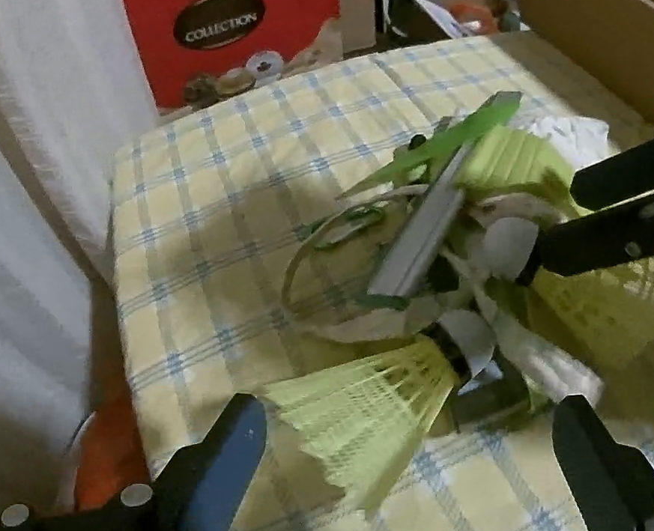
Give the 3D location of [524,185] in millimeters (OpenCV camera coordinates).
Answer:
(92, -39, 201)

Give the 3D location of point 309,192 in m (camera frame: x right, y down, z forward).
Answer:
(-0.011, -0.043, 0.272)

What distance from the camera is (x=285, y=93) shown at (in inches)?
13.37

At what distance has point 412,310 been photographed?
0.185m

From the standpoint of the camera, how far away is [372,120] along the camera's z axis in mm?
307

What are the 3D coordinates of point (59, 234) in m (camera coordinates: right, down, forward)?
(-0.210, -0.025, 0.318)

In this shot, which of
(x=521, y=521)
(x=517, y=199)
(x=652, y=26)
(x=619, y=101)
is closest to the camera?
(x=521, y=521)

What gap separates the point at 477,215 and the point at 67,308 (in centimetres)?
30.6

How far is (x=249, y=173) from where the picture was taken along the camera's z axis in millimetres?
290

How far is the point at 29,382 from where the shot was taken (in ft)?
1.023

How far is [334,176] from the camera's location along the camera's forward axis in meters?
0.277

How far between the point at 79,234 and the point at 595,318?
12.66 inches

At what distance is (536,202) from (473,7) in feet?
2.190

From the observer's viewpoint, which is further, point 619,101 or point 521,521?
point 619,101

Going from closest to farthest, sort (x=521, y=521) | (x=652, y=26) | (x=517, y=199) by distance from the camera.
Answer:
(x=521, y=521), (x=517, y=199), (x=652, y=26)

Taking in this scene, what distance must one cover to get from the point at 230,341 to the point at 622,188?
0.189 metres

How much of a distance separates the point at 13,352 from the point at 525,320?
349mm

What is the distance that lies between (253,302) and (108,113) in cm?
27.9

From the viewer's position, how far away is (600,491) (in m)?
0.067

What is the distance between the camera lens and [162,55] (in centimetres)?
50.9

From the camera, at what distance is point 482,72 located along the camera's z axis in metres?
0.337

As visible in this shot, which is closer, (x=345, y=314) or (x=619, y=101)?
(x=345, y=314)

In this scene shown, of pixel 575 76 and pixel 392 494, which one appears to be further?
pixel 575 76
